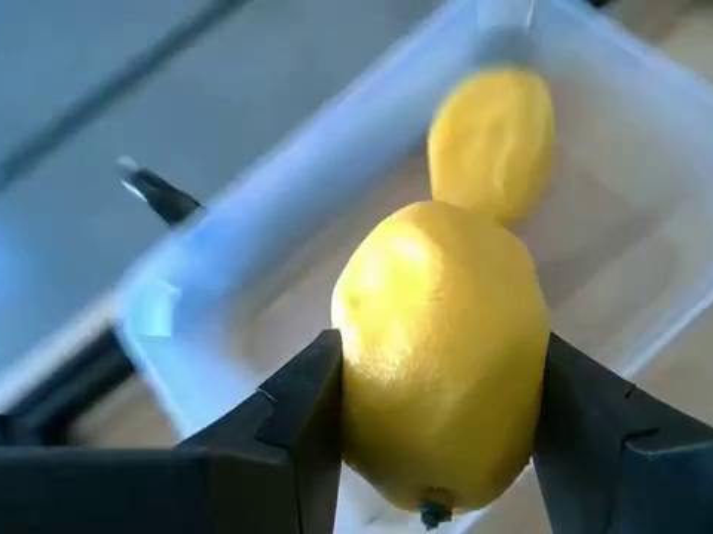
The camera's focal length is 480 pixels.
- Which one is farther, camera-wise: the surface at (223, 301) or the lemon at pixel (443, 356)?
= surface at (223, 301)
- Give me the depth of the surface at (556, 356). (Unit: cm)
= 8.7
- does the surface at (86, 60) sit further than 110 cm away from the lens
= yes
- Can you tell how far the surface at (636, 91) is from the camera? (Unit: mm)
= 207
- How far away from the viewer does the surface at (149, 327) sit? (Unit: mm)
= 186
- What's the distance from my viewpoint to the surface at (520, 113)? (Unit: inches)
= 6.4
